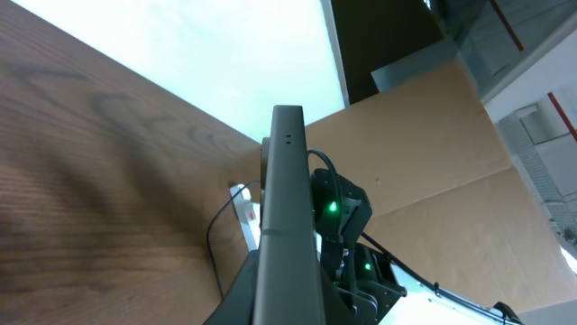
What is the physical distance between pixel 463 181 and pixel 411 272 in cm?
71.6

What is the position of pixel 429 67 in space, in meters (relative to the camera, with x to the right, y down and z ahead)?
(0.508, -0.352, 1.067)

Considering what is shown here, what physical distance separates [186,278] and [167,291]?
4.8 cm

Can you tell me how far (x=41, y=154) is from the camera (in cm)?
30.8

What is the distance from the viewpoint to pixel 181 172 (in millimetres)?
551

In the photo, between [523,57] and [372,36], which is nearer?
[372,36]

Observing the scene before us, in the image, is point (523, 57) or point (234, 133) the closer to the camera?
point (234, 133)

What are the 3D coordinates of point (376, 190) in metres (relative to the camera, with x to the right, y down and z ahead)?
(0.288, 0.090, 0.988)

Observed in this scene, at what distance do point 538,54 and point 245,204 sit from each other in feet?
8.082

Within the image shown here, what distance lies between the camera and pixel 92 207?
1.119ft

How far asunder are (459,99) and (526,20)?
2.065 meters

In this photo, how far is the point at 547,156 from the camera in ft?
8.416

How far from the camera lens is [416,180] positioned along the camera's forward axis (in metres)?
0.959

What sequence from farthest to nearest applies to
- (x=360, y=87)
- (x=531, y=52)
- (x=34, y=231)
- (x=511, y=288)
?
(x=531, y=52)
(x=360, y=87)
(x=511, y=288)
(x=34, y=231)

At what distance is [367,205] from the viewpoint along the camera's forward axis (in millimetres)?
295

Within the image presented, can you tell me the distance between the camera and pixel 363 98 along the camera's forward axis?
42.49 inches

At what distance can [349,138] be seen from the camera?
104.9 centimetres

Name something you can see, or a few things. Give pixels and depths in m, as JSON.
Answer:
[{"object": "phone", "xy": [284, 208], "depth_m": 0.083}]
